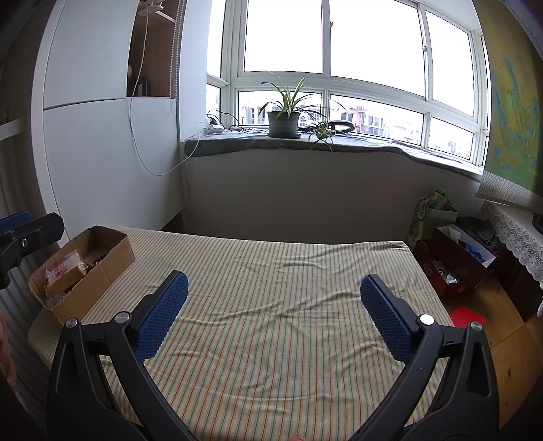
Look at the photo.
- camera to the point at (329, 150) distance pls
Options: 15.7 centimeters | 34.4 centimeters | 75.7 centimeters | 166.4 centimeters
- 75.7 centimeters
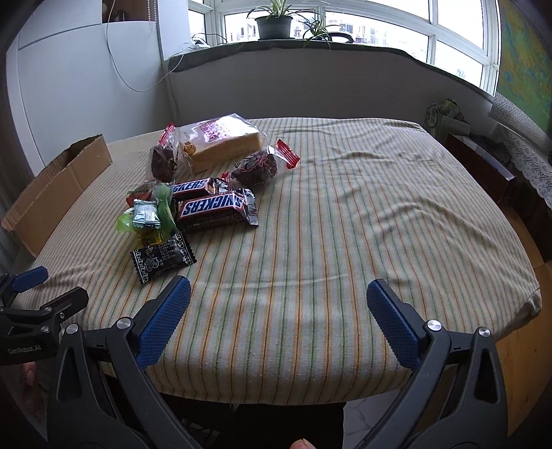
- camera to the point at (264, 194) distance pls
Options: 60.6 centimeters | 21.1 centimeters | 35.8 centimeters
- 21.1 centimeters
